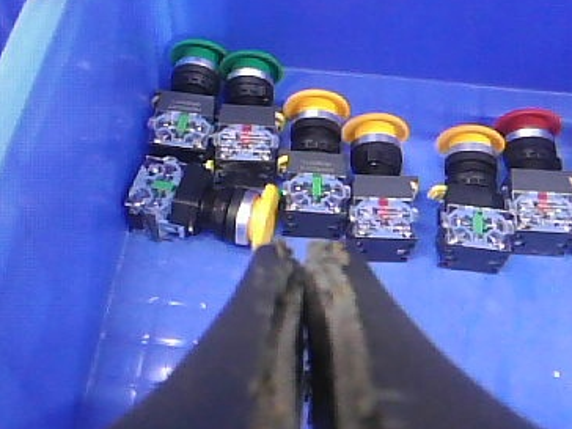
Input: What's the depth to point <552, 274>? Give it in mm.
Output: 419mm.
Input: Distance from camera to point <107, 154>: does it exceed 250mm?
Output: Yep.
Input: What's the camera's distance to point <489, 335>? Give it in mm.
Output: 400mm.
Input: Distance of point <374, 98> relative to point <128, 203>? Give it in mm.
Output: 170mm.
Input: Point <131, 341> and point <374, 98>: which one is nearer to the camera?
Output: Point <131, 341>.
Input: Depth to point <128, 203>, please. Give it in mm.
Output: 399mm.
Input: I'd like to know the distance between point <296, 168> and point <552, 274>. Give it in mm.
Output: 149mm.
